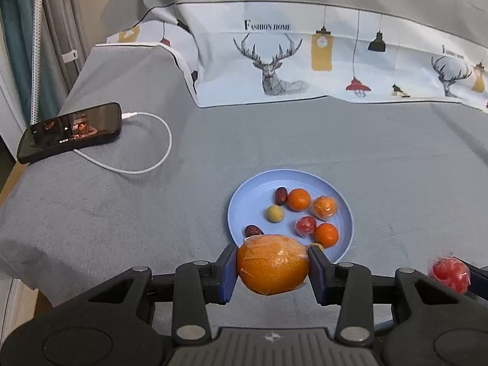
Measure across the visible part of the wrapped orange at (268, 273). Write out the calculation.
Actual size ≈ 3.1 cm
Opposite edges: (263, 295), (280, 234)
Apparent size = √((280 - 263)² + (295 - 234)²) = 63 px
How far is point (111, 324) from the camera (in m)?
0.06
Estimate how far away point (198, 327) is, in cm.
6.2
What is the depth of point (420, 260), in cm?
40.7
